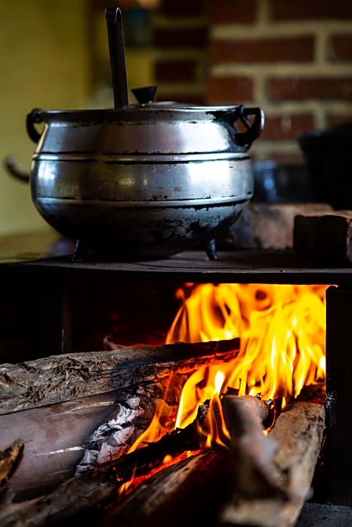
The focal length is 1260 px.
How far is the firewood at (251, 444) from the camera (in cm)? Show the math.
Opposite edges: (243, 395), (266, 493)
Real span ≈ 12.3 cm
Span in pixels = √((266 − 243)² + (493 − 395)²) = 101 px
Distance from the camera = focal length × real span / span in pixels = 1260 × 12.3 / 101 = 153.4 cm
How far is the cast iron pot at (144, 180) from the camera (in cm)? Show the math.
Opposite edges: (28, 177), (254, 182)
Real span ≈ 32.4 cm
Span in pixels = √((254 − 28)² + (182 − 177)²) = 226 px
Distance from the camera = focal length × real span / span in pixels = 1260 × 32.4 / 226 = 180.6 cm
